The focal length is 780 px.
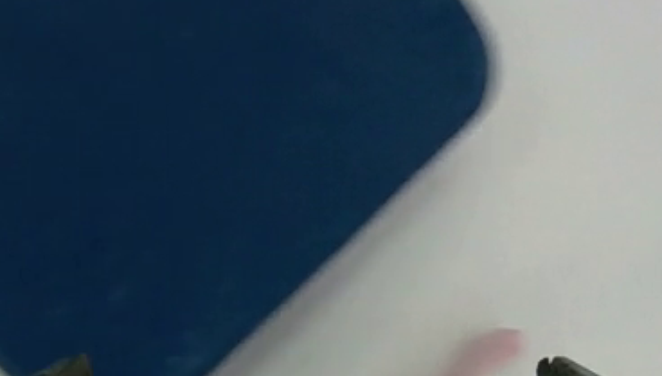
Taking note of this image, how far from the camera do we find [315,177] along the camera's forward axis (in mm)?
232

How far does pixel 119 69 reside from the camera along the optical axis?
21.1 cm

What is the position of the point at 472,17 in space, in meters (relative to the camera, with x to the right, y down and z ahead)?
(0.047, -0.056, 0.267)

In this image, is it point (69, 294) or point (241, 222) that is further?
point (241, 222)

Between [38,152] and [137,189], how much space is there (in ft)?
0.087

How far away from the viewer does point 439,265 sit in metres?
0.326

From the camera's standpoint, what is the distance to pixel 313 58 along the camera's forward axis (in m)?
0.237

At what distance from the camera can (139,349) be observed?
0.671 ft

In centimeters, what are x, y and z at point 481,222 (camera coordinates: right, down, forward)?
(6.5, 1.5, 33.8)

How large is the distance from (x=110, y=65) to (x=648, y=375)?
0.297 meters

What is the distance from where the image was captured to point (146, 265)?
20.7 cm

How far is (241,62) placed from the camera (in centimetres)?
22.6

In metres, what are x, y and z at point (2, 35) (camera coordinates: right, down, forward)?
(-0.082, -0.038, 0.199)

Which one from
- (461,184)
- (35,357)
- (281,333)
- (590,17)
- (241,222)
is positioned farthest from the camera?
(590,17)

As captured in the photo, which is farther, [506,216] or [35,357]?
[506,216]

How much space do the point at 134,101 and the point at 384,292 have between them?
142 millimetres

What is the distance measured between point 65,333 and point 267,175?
0.071 meters

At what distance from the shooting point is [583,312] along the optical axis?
359 millimetres

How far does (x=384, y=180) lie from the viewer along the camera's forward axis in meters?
0.242

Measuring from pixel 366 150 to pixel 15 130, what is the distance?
10.0 centimetres

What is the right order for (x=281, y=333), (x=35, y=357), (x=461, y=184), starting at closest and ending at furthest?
(x=35, y=357)
(x=281, y=333)
(x=461, y=184)

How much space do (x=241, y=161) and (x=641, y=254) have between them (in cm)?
24.1

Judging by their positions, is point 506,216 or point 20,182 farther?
point 506,216
